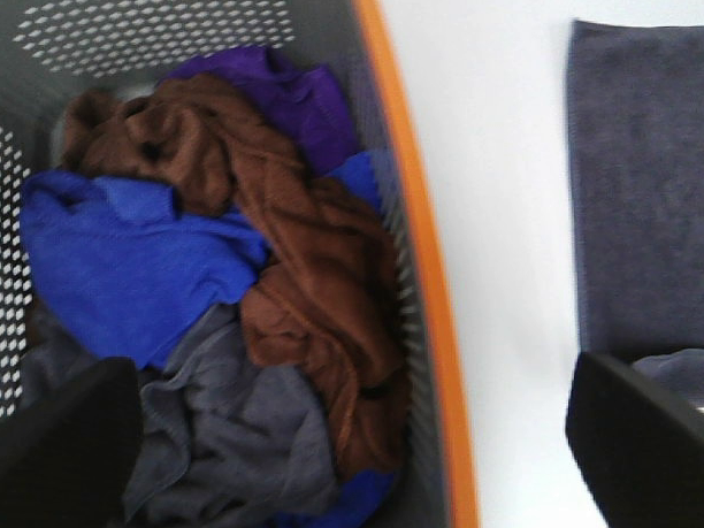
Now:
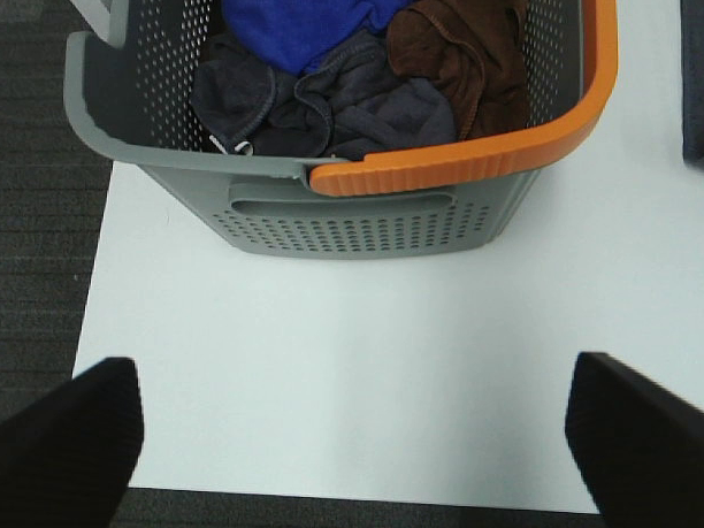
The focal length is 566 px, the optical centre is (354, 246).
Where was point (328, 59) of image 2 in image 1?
[176, 353]
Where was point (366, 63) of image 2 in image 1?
[221, 358]
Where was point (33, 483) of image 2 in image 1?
on the gripper
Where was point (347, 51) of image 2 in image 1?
[197, 347]
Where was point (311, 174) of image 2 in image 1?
out of view
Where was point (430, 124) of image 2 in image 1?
[300, 443]
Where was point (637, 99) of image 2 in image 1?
[530, 307]
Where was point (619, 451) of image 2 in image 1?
on the gripper
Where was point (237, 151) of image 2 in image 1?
hidden
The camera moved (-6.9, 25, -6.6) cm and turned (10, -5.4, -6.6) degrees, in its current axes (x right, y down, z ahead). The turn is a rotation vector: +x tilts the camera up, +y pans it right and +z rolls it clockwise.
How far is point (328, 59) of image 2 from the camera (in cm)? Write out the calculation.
Same point in image 1: (176, 353)
Lens distortion: small
Corrected for the turn = (176, 353) rotated by (-10, 5.4, 6.6) degrees = (209, 436)
Shift in y = 436 − 59 = 377 px
Pixels from centre = 436 − 246 = 190 px
Depth = (focal length × move down − pixels from centre × move ahead) / shift = (566 × 25 − 190 × (-6.6)) / 377 = (14150 − (-1254)) / 377 = 15404 / 377 = 40.9 cm
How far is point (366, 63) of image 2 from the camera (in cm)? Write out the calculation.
Same point in image 1: (221, 358)
Lens distortion: small
Corrected for the turn = (221, 358) rotated by (-10, 5.4, 6.6) degrees = (253, 448)
Shift in y = 448 − 63 = 385 px
Pixels from centre = 448 − 246 = 202 px
Depth = (focal length × move down − pixels from centre × move ahead) / shift = (566 × 25 − 202 × (-6.6)) / 385 = (14150 − (-1333.2)) / 385 = 15483.2 / 385 = 40.2 cm
